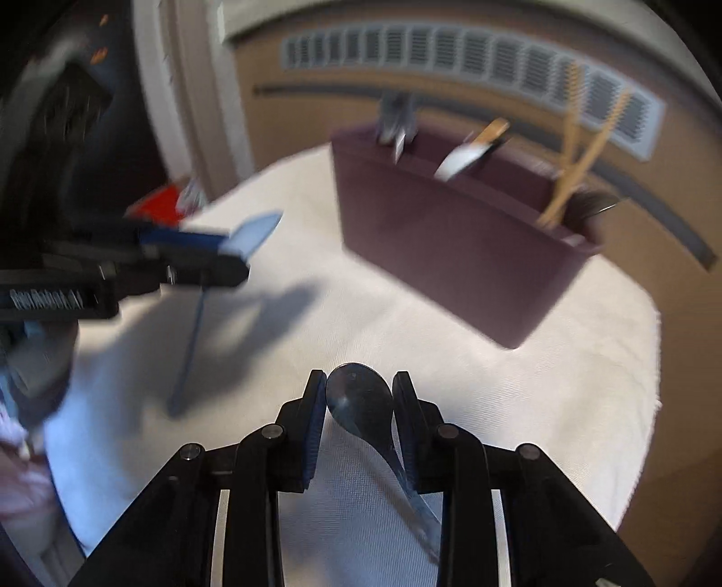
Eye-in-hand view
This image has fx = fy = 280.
Please identify which of pixel (358,518) and pixel (510,436) is nearest the camera.

pixel (358,518)

Along the viewing direction, how far away is pixel (303,157)? Use centimeters.

39.1

How far back is pixel (507,329) relative to pixel (343,499), as seen by the camera? Use centimeters.

4.2

Distance of pixel (551,338) from the lens? Use centimeters.

18.0

Estimate the camera's range to pixel (448,351). Use centimeters.

18.1

I'd like to know the distance between pixel (358,518) and pixel (343,499). Use centimeters.

1.4

In the actual world, pixel (507,329) is how far from pixel (448,351)? Use centimeters.

4.4

Quick check: how far is pixel (510,436) from pixel (303,157)? Use centimeters.

44.4

